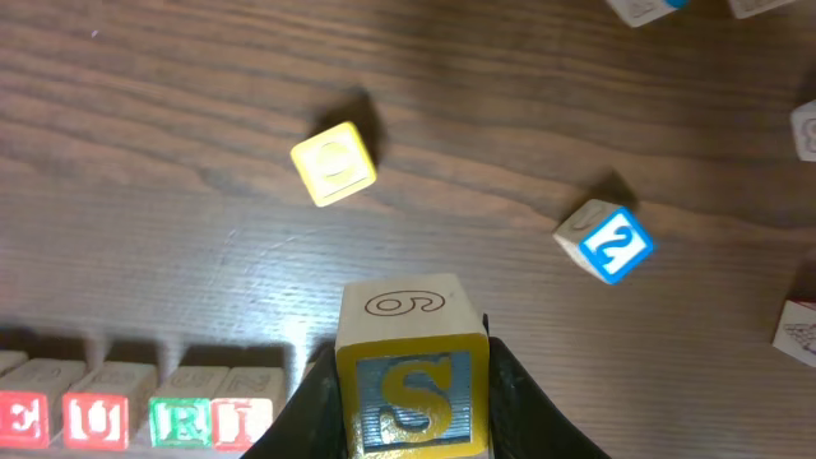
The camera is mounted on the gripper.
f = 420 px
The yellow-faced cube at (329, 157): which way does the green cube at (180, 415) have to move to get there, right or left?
right
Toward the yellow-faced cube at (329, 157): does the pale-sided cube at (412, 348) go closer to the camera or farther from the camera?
farther
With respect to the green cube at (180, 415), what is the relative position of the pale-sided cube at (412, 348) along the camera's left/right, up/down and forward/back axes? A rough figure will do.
right: 11 cm, up: 7 cm, back: 13 cm
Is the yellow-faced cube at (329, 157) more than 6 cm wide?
no
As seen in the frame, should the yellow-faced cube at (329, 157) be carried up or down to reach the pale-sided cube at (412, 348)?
down
